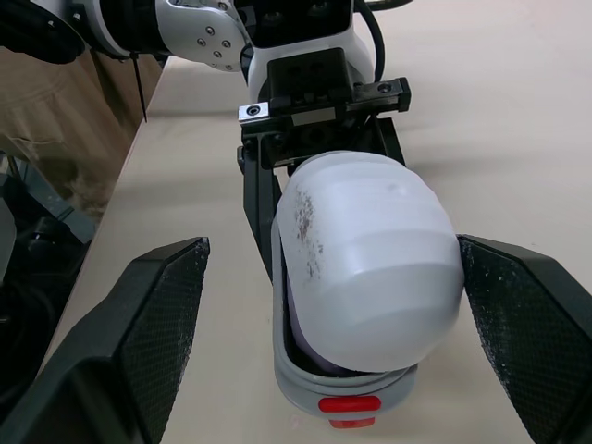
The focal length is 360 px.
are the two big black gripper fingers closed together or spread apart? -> spread apart
Distance from camera to the surface at [253, 159] minus distance to the red latch at [349, 404]: what is it? Tell me briefly. -> About 66 mm further away.
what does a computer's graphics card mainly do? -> it does the work of drawing images and video for the screen.
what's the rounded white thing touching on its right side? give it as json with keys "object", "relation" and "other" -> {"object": "rounded white thing", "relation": "next to", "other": "black gripper finger"}
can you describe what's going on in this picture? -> a rounded white object with dark scuffs and a grey base with red parts sits between two black gripper fingers. behind it there's a black and white mechanical arm over a pale surface. some khaki fabric and dark items show at the left edge.
Depth to the white lid at [370, 268], please. Tell me briefly. -> Approximately 85 mm.
